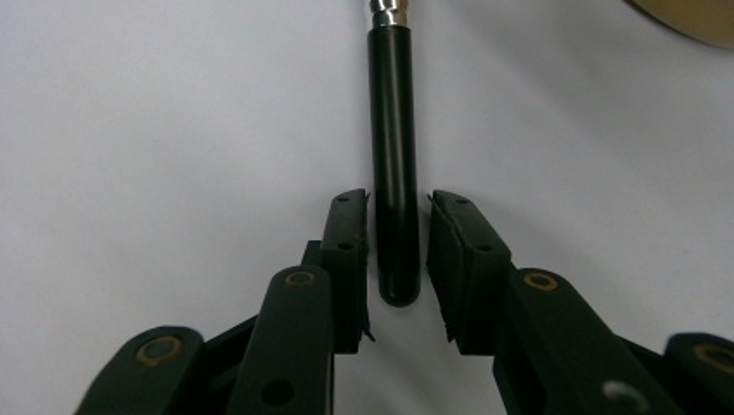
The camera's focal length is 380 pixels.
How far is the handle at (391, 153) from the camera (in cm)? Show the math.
True span ≈ 1.0 cm
Edges: (372, 154), (413, 152)
Span in the image = √((413 − 372)² + (154 − 152)²) = 41 px
Depth = focal length × true span ÷ span in the image = 380 × 1.0 ÷ 41 = 9.3 cm
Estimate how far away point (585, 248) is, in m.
0.11
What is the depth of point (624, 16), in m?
0.10
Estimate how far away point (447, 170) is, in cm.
11.1
